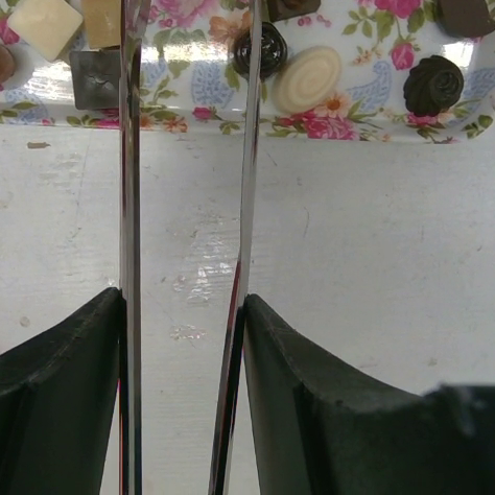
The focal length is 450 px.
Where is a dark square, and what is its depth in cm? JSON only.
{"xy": [94, 66], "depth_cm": 21.9}
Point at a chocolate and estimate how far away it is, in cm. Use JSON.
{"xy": [435, 83], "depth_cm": 22.0}
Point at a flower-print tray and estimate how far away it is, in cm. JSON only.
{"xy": [380, 27], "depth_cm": 22.7}
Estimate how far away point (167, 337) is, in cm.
28.5
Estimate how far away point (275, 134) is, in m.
0.231
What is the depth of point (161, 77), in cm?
23.6
